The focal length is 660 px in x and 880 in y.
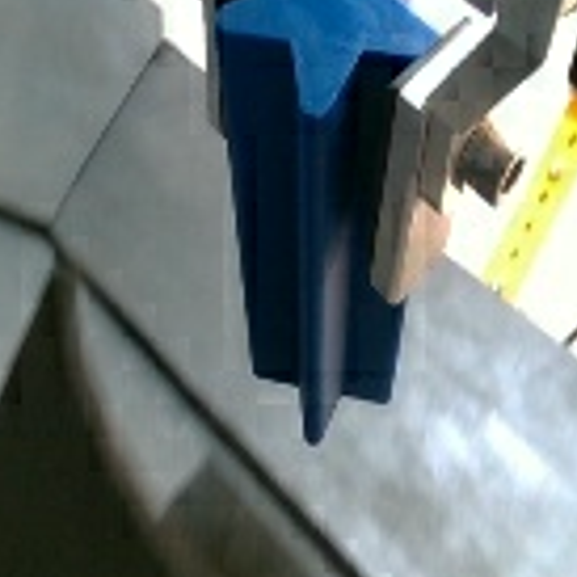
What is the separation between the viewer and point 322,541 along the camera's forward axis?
343mm

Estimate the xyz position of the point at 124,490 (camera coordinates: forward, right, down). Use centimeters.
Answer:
(12.8, -3.2, 3.0)

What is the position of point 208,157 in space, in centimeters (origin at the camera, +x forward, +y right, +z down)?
(51.7, -6.3, -7.6)

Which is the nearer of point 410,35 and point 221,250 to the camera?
point 410,35

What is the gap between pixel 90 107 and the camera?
20.36 inches

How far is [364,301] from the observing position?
0.466ft

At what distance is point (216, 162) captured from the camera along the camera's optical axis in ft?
1.69

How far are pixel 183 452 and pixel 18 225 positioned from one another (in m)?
0.20

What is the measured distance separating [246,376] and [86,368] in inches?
10.18

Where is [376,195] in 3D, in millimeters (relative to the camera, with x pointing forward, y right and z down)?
(127, 17, -13)

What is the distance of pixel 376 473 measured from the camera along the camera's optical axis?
0.36 metres

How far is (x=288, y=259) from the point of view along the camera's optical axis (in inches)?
5.41

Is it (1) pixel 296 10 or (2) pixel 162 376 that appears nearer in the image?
(1) pixel 296 10

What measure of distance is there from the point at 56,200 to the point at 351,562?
0.29m

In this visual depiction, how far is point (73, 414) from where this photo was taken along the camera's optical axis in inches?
5.34

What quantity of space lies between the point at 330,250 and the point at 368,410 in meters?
0.27

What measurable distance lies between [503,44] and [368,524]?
0.27 metres

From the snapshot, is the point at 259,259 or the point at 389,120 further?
the point at 259,259

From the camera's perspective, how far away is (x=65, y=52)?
1.632 feet

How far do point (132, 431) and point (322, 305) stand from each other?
21.0cm

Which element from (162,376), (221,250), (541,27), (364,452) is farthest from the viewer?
(221,250)

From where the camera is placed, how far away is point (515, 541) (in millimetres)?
348

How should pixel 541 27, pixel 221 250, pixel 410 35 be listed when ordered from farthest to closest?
1. pixel 221 250
2. pixel 410 35
3. pixel 541 27
